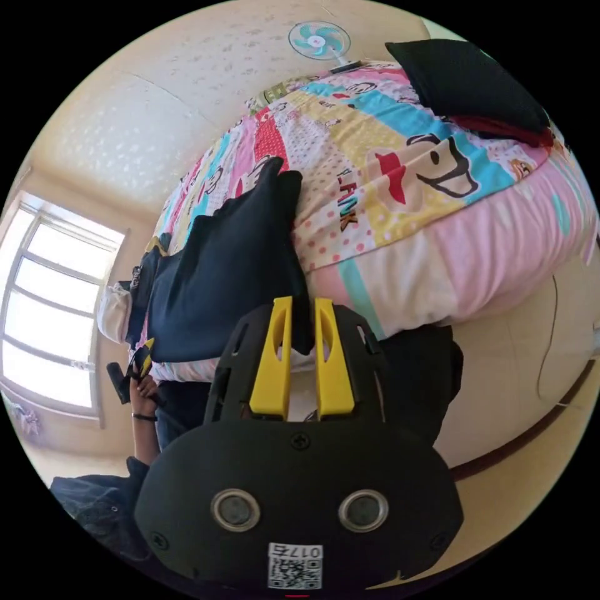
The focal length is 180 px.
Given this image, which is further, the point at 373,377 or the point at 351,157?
the point at 351,157

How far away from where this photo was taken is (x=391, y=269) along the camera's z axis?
0.500 feet

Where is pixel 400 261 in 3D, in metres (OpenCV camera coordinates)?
(0.100, -0.042, 0.148)

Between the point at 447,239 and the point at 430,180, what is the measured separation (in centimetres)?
8.3

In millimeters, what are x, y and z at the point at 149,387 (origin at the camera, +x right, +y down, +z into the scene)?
(-465, 256, 400)

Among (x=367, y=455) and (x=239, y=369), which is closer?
(x=367, y=455)

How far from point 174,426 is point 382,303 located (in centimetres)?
63.0

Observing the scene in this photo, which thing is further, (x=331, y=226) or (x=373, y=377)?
(x=331, y=226)

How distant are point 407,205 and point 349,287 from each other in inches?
4.45

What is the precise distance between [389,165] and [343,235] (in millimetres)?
123

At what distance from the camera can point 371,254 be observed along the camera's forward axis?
6.35 inches

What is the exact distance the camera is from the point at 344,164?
222 mm

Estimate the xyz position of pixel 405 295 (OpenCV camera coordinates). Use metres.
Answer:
(0.104, -0.009, 0.148)

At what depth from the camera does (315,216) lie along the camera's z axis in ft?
0.650

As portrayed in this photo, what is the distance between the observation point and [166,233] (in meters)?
0.675

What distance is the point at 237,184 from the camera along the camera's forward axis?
433mm

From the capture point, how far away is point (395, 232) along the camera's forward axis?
15.0 cm

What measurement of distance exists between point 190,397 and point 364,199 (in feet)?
2.165

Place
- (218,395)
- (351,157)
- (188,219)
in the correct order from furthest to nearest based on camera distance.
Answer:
(188,219), (351,157), (218,395)

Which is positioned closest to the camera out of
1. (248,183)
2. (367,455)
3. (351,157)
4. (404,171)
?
(367,455)

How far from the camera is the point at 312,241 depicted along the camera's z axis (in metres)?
0.199

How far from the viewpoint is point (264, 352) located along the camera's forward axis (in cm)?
8.0

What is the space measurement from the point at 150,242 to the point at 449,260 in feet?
3.464
